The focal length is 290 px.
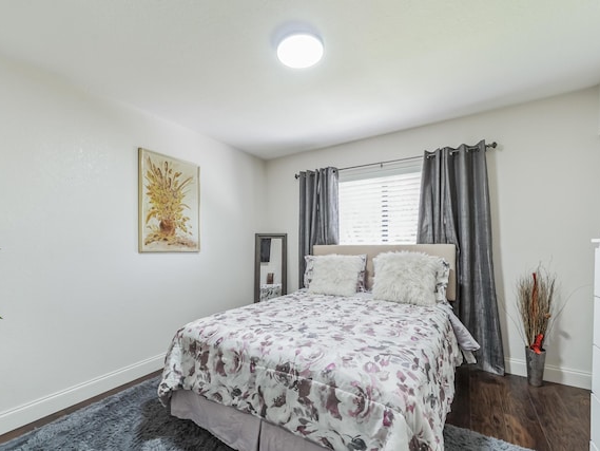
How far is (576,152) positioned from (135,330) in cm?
404

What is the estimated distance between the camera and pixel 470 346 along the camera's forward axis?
230 cm

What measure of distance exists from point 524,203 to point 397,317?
166 cm

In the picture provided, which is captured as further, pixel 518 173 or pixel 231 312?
pixel 518 173

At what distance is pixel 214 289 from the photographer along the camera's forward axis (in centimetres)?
337

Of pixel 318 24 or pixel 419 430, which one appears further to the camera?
pixel 318 24

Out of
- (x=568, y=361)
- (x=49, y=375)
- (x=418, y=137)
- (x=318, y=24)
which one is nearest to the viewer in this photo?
(x=318, y=24)

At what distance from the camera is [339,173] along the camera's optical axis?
12.0ft

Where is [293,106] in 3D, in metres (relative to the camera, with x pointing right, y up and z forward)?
(-0.06, 1.06, 2.61)

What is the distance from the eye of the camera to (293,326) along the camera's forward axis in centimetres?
182

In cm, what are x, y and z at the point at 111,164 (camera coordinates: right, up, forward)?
(-160, 52, 244)

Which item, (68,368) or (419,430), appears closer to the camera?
(419,430)

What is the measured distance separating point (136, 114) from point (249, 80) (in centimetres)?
120

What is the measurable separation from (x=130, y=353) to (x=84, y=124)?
1948 mm

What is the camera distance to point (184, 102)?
253 cm

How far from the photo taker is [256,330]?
5.71 ft

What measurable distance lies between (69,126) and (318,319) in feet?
7.74

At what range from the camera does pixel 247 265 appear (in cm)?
385

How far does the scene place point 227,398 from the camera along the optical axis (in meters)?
1.59

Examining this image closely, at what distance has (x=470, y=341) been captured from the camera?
2317 mm

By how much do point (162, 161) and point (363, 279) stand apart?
2.32 meters

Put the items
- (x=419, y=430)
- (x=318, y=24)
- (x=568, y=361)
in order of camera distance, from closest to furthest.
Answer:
(x=419, y=430), (x=318, y=24), (x=568, y=361)

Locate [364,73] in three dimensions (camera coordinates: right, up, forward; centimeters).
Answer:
(46, 110, 212)
